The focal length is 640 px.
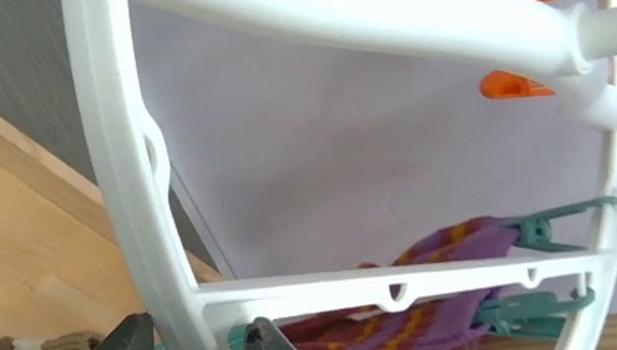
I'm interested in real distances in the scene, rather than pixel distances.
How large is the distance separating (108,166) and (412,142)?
0.46 metres

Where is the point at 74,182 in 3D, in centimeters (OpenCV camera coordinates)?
(-21.7, 0.6, 57.1)

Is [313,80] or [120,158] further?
[313,80]

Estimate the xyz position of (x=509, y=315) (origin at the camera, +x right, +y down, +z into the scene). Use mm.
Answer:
(85, 61, 284)

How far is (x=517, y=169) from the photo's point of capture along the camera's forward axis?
0.52 metres

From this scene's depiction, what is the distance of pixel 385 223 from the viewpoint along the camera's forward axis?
604 millimetres

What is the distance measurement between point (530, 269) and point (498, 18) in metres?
0.11

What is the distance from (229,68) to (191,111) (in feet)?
0.25

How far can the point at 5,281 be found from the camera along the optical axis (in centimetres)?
53.3

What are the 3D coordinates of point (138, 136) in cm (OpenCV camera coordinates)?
(-3.4, -0.8, 12.5)

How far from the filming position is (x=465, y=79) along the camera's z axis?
0.52 m

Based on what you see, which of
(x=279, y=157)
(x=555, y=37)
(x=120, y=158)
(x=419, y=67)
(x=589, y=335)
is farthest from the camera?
(x=279, y=157)

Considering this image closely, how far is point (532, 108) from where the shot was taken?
50.4 centimetres

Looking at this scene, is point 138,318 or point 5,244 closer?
point 138,318

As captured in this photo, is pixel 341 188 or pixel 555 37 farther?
pixel 341 188

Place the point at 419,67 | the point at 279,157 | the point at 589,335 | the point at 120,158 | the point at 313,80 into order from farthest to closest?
1. the point at 279,157
2. the point at 313,80
3. the point at 419,67
4. the point at 589,335
5. the point at 120,158

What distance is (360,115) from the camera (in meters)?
0.58

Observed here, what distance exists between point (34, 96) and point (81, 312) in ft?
0.74

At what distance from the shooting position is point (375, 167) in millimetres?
590

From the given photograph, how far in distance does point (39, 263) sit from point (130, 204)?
1.606 ft

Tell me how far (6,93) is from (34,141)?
0.283ft

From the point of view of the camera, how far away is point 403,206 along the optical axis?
588 millimetres

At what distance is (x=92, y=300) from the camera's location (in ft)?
1.93
